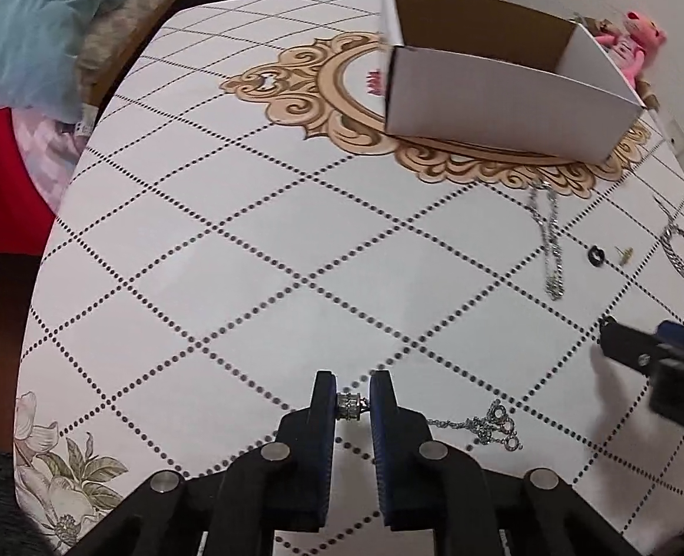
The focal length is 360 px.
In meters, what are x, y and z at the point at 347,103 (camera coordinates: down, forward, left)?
(-0.126, 0.240, -0.004)

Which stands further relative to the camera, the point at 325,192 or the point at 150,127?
the point at 150,127

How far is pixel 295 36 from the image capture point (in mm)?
284

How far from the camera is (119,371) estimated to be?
162 mm

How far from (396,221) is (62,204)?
239 millimetres

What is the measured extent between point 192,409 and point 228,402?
1.9 centimetres

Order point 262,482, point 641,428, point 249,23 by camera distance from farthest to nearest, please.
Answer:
point 249,23 > point 641,428 > point 262,482

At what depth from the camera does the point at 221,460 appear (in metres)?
0.147

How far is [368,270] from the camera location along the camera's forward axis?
0.187m

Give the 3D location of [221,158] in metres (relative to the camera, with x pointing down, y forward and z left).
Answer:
(-0.078, 0.218, 0.079)

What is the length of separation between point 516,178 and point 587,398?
146 mm

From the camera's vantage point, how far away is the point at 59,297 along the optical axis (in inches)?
6.97

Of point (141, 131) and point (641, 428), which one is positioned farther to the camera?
point (141, 131)

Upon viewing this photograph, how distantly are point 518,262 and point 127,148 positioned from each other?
28.1 cm

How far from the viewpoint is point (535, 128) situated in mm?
202

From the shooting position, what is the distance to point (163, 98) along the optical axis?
0.818 feet

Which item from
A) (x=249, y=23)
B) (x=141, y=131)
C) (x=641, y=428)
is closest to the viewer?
(x=641, y=428)

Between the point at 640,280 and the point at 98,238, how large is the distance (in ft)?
1.192

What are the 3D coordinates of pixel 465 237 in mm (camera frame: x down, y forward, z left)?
(-23, 196, -70)

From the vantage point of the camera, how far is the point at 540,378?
0.163 meters

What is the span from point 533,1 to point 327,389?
154.1 centimetres

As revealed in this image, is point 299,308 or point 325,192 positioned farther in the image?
point 325,192

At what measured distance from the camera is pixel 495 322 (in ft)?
0.576
